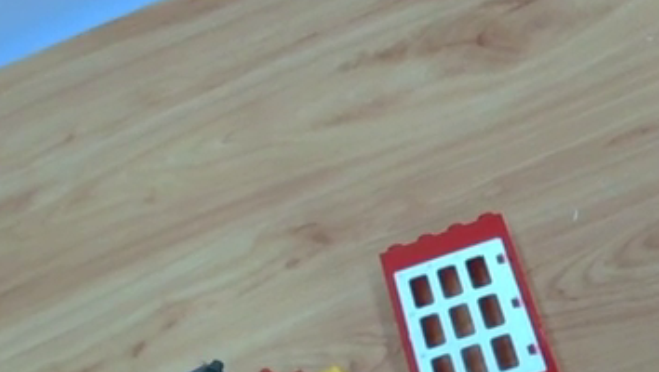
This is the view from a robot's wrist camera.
Seen from the camera, the point at <455, 274> lies at a depth of 14.9 inches.
Subtracting the depth of the point at <391, 300> from that of the point at <30, 337> gives 2.6 inches.
The point at <399, 82> appears at a camera distance of 19.8 inches.
The z-distance from the camera to the point at <6, 77> is 24.6 inches.
The distance between the lens and the point at <229, 369> is 16.9 inches.
Between the point at <6, 77> and the point at <399, 82>, the distance is 11.6 inches.
Measured in 3D, the distance from the point at <391, 300> to the point at <229, 369> is 3.6 inches.
